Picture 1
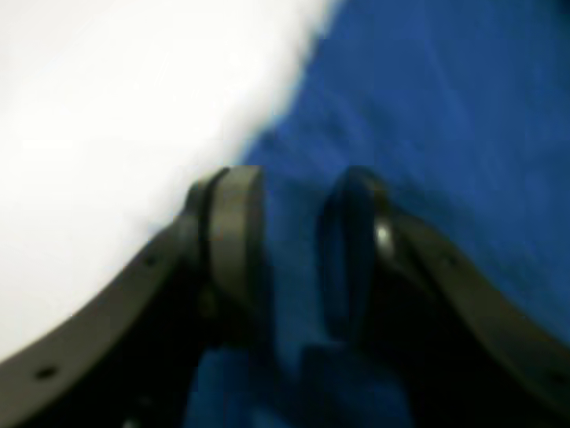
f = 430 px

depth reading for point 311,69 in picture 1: 6 in
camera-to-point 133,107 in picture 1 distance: 6 in
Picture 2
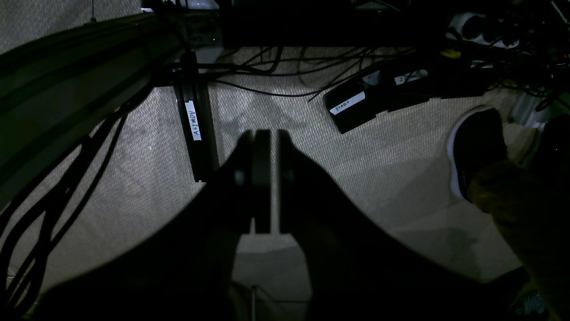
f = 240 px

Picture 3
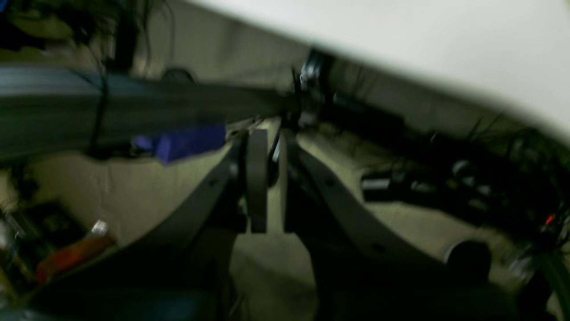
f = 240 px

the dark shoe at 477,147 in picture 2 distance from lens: 16 in
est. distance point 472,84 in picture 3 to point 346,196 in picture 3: 4 in
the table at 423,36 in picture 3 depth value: 5 in
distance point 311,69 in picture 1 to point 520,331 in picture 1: 4 in
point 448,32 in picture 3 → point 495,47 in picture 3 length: 1 in
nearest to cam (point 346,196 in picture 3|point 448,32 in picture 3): point 346,196 in picture 3
